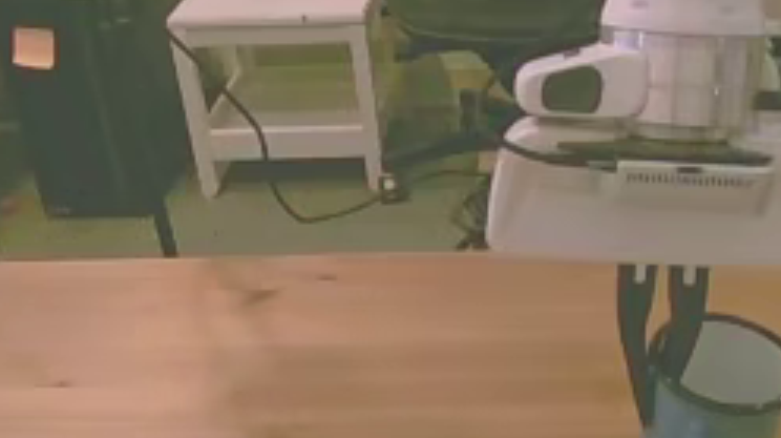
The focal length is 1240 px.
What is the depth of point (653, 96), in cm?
62.8
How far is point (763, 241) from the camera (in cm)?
67.6
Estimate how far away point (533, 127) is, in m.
0.647
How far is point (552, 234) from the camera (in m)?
0.673
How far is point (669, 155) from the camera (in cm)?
66.1
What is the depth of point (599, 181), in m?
0.667
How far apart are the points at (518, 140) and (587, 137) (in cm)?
3.6
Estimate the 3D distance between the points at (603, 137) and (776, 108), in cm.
9.9
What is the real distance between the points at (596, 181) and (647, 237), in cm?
4.1
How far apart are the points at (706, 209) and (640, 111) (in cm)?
7.1
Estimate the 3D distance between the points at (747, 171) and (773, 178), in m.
0.014
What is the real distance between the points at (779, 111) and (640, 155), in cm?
8.0
